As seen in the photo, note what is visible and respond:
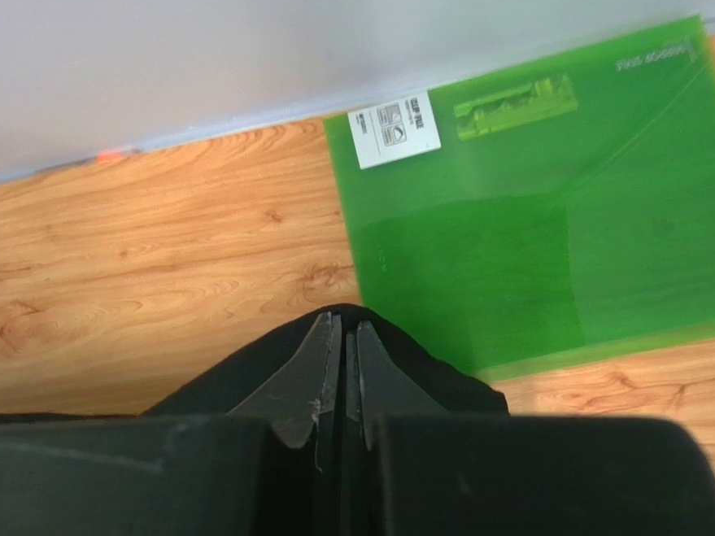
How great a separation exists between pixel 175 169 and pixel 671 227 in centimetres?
42.8

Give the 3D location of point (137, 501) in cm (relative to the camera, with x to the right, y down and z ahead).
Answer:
(-1.3, 1.4, 3.1)

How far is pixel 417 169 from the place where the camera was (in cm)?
44.9

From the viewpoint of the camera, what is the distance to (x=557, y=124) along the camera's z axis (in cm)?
43.6

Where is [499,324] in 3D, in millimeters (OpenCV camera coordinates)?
(111, 44, 414)

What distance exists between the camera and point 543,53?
44.5 cm

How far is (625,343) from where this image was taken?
1.297 ft

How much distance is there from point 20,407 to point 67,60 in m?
0.312

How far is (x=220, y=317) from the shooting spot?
45.6 cm

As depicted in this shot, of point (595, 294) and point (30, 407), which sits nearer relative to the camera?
point (595, 294)

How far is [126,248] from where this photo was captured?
0.485m

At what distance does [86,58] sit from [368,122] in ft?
0.735

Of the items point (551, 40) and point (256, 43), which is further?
point (551, 40)

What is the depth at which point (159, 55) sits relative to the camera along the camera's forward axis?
0.384m

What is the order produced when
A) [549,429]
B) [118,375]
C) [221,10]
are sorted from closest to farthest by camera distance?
[549,429]
[221,10]
[118,375]

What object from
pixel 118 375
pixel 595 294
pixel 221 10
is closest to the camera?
pixel 221 10

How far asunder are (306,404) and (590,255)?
0.380 metres

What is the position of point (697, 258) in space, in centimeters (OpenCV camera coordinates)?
(25.7, -0.7, 39.8)

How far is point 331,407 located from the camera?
0.279 feet

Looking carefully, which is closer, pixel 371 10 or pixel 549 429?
pixel 549 429

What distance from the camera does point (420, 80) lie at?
0.455 m

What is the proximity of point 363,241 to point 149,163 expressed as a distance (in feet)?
0.738

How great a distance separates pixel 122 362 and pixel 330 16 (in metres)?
0.338
